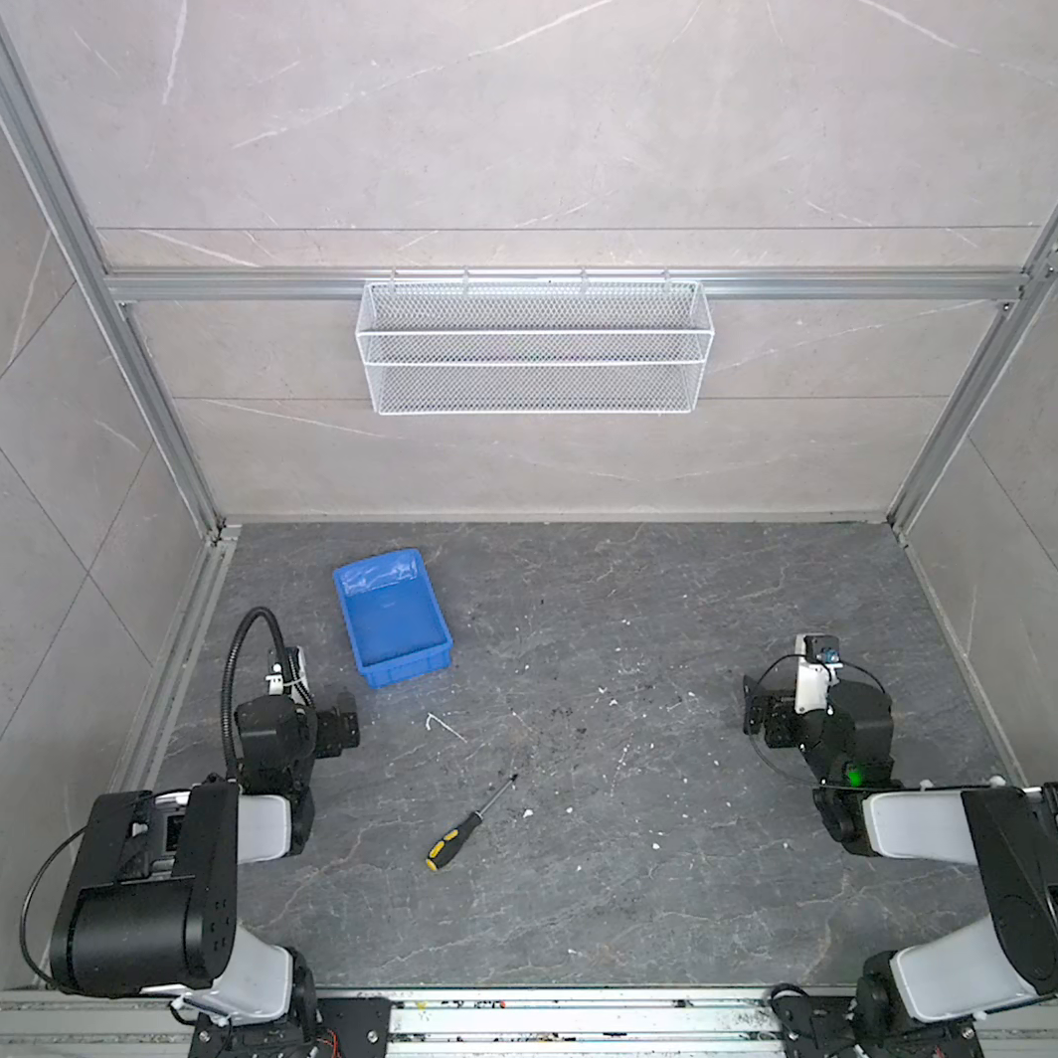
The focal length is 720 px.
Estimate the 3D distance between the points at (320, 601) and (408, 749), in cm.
29.7
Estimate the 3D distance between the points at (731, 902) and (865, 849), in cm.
21.2
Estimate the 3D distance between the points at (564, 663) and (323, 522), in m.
0.499
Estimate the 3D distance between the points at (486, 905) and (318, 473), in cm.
73.2
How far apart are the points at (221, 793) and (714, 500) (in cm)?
97.2
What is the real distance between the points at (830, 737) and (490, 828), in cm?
41.3
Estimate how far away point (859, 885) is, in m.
0.855
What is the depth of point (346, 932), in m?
0.820
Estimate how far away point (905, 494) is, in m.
1.233
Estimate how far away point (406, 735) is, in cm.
98.0
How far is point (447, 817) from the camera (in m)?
0.907
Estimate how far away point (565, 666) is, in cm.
104.8
